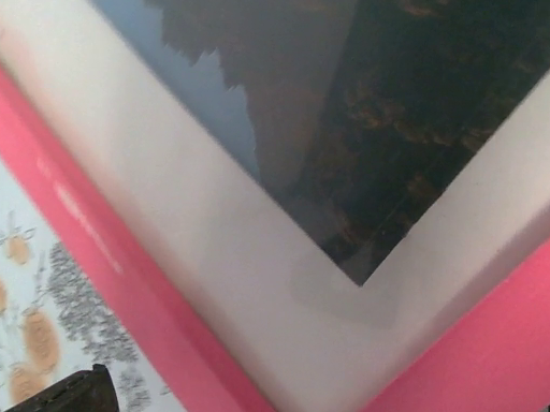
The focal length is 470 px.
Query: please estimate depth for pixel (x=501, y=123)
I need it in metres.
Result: 0.092 m.
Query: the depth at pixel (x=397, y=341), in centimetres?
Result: Its depth is about 11.1 cm.
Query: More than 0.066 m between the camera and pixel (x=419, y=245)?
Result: Yes.
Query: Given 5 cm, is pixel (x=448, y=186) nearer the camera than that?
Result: No.
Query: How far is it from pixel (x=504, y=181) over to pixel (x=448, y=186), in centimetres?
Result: Roughly 1.2 cm in a straight line.
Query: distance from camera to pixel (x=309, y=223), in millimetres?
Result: It's roughly 123 mm from the lens.
